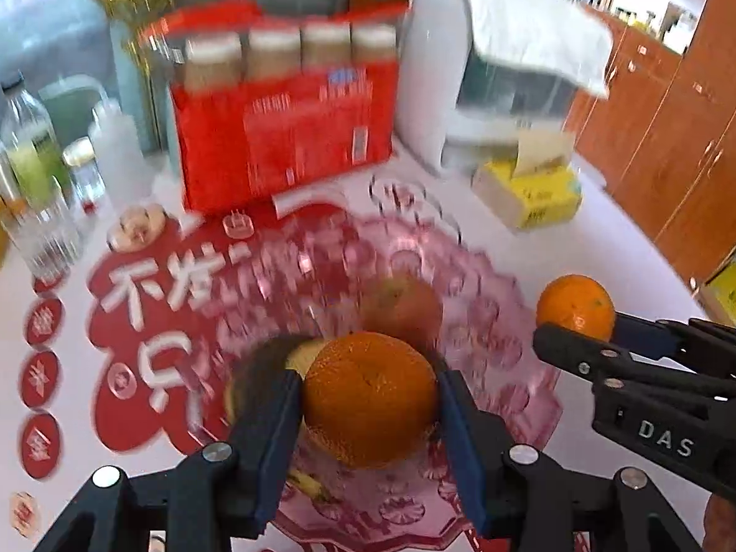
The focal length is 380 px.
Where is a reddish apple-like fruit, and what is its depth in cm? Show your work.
Pixel: (403, 308)
Edges: (365, 293), (441, 323)
Apparent span = √((441 - 365)² + (323 - 293)²) = 82 px
Physical span ≈ 6.6 cm
Distance = focal length · physical span / apparent span = 380 · 6.6 / 82 = 30.6 cm
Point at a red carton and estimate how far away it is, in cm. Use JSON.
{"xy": [285, 142], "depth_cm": 39.5}
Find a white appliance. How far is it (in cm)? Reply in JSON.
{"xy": [491, 80], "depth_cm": 40.9}
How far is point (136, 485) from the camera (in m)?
0.07
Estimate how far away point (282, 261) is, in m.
0.32
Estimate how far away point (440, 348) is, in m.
0.34
